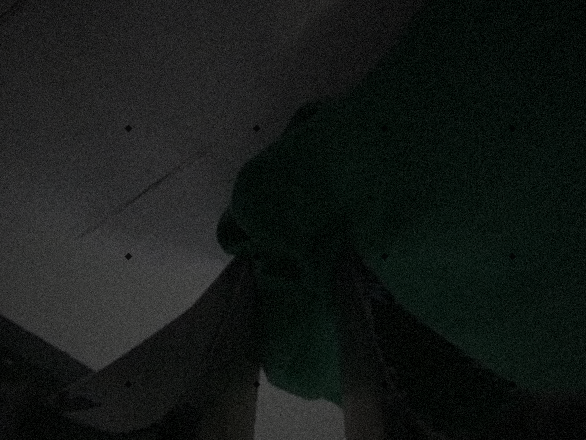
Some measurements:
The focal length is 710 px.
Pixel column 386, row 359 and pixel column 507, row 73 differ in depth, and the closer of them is pixel column 386, row 359.
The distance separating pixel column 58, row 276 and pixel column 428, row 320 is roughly 80mm.
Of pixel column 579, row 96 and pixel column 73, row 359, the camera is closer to pixel column 579, row 96.
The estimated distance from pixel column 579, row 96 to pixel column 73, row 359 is 121mm.
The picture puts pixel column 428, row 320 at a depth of 160mm.
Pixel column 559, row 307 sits 164mm from the camera.
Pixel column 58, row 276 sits 144mm from the camera.
